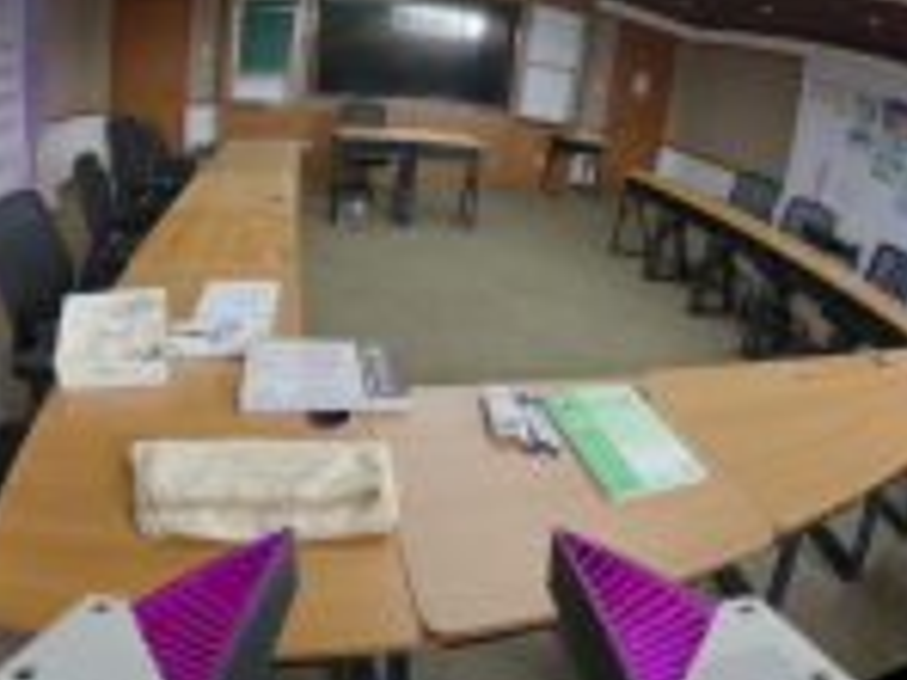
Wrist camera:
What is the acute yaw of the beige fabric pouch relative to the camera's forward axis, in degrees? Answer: 72
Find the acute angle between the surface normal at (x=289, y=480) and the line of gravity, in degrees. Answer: 6
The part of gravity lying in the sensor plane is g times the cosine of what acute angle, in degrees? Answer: 28
